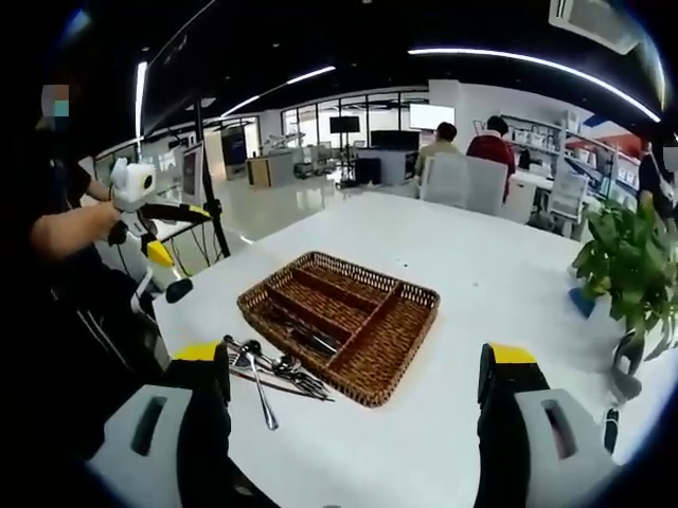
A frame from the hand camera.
Query: Can you tell how far the spot at pixel column 275, row 396 is from the camera? No need to be exact. Don't use digits.
Result: twenty-nine centimetres
Query: So how far away from us is the spot at pixel column 253, row 267 in this picture? No need to be exact. Don't use digits.
Result: sixty-three centimetres
Query: What distance is there between the spot at pixel column 353, row 107 and the spot at pixel column 253, row 267? No need to be exact. Don't use digits.
Result: six hundred ten centimetres
Query: Which one is more distant from the lens: the spot at pixel column 326, row 161 or the spot at pixel column 188, row 151?
Result: the spot at pixel column 326, row 161
Query: Report the depth value at the spot at pixel column 342, row 246. No need to be exact. Don't use digits.
Result: seventy-three centimetres
Query: Now find how far the spot at pixel column 188, row 151 is from the spot at pixel column 342, row 246. No need to be exact. Don't use digits.
Result: seventy-one centimetres
Query: Find the depth of the spot at pixel column 340, row 417. No need to be exact. Don't use digits.
Result: twenty-six centimetres
Query: Find the real distance, not the image one, between the spot at pixel column 326, row 161 and the spot at pixel column 275, row 396. No need to be exact. Don't use digits.
Result: six hundred two centimetres
